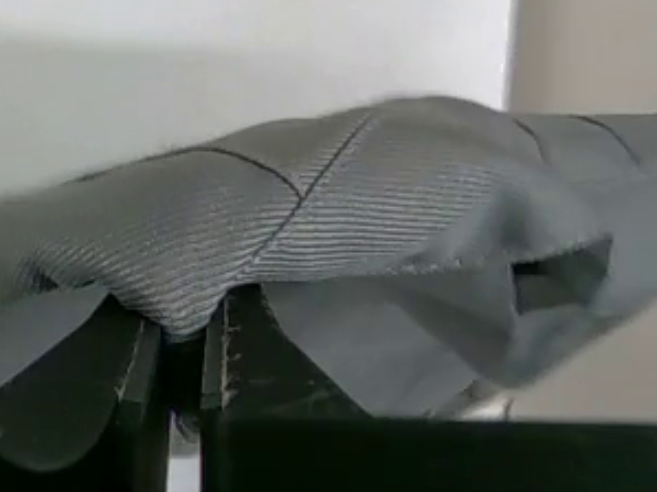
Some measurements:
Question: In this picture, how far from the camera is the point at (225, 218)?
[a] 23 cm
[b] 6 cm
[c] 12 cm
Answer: c

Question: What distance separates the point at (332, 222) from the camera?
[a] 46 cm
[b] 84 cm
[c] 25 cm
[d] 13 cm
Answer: d

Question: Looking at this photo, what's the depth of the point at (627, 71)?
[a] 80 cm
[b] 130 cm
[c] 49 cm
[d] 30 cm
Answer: a

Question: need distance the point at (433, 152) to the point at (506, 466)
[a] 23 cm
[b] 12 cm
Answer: b

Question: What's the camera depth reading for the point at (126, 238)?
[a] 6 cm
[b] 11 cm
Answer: b

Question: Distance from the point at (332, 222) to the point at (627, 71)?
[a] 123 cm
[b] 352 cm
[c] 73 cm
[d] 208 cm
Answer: c

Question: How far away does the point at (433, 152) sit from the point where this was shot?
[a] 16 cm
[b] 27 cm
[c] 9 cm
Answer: a

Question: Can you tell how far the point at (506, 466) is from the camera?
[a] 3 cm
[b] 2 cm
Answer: a

